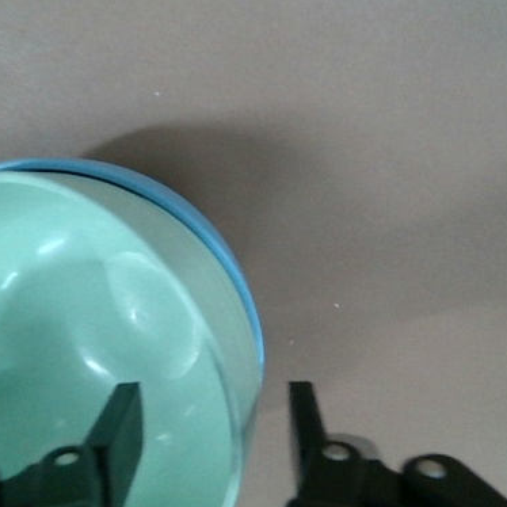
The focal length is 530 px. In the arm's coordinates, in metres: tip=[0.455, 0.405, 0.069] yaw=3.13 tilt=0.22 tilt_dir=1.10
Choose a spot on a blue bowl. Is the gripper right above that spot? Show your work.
Blue bowl: pixel (220, 246)
Where the gripper would land: (237, 306)
Gap right in the image ≈ 0.001 m
Gap up in the image ≈ 0.049 m
Image right, in the arm's axes = (cos(yaw), sin(yaw)) = (cos(3.13), sin(3.13)) = (-1.000, 0.012)
Image up, in the arm's axes = (-sin(yaw), cos(yaw)) = (-0.012, -1.000)
Move = gap right × image right + gap up × image up = 0.001 × (-1.000, 0.012) + 0.049 × (-0.012, -1.000) = (-0.002, -0.049) m
Goal = tip + move = (0.455, 0.405) + (-0.002, -0.049) = (0.453, 0.356) m
Length of the move = √((-0.002)² + (-0.049)²) = 0.049 m
Lined up (within 0.02 m)? 0.049 ≥ 0.02, so no
